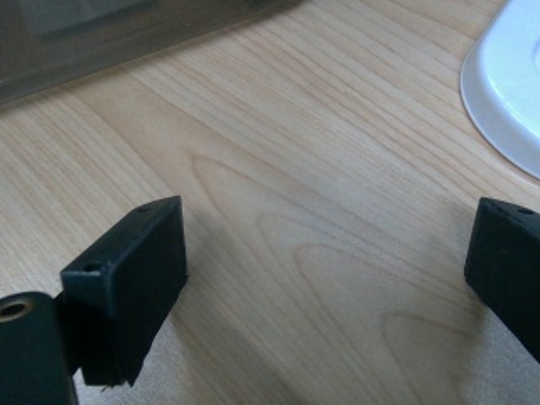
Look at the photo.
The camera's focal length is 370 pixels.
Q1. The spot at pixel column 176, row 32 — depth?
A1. 15.1 cm

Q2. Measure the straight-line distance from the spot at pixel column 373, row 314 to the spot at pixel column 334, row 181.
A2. 4.2 cm

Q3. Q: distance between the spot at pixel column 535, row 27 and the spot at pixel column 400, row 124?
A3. 6.3 cm

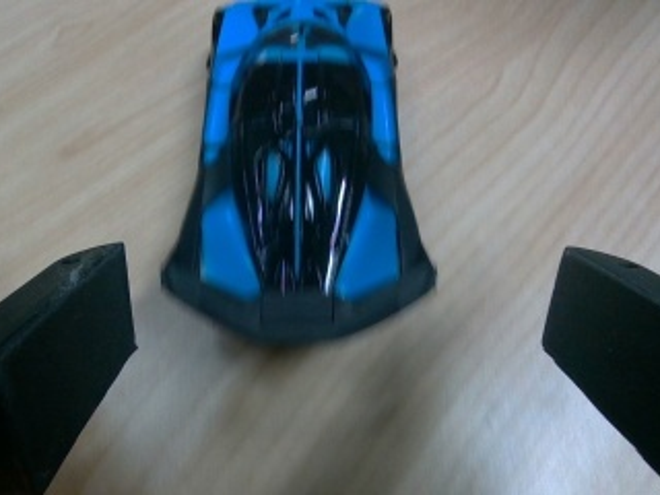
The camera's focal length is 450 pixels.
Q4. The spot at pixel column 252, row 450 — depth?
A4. 12.3 cm

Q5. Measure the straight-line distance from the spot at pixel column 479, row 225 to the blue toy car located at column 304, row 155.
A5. 6.7 cm

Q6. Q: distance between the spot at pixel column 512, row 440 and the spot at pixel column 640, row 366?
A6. 6.2 cm

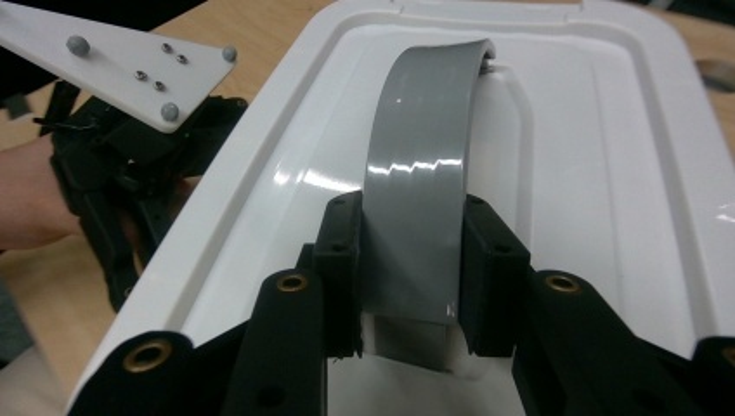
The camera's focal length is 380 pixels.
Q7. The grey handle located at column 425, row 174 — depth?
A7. 9.4 cm

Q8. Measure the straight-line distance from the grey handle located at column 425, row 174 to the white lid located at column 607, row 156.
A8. 11.3 cm

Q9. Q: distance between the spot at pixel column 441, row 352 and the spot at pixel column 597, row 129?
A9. 13.4 cm

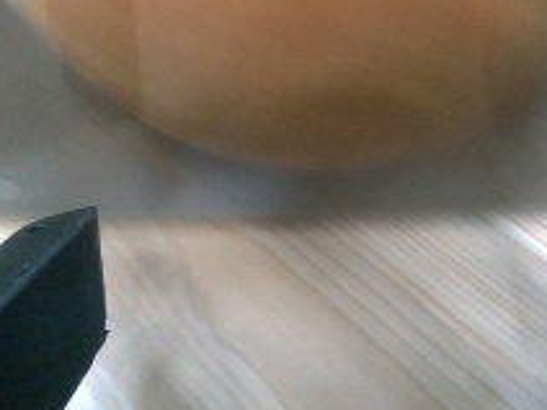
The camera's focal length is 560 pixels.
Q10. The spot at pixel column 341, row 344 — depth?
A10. 11.5 cm

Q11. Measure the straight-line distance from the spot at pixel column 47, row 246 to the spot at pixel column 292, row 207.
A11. 6.9 cm

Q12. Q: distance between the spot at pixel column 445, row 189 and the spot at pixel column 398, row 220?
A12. 1.5 cm

